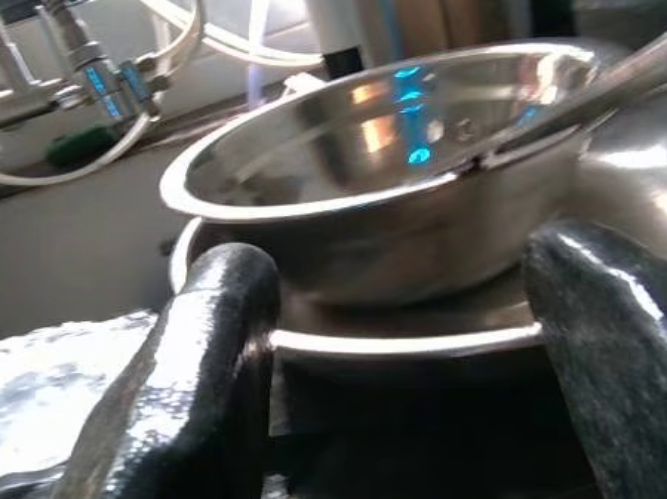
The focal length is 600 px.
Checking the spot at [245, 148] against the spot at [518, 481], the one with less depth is the spot at [518, 481].
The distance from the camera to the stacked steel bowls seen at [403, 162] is 21.9 cm.
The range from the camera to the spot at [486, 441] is 12.2 cm.
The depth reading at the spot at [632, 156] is 18.8 cm.
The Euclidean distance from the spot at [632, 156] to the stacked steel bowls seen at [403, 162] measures 7.7 cm.
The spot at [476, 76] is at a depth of 21.3 cm.
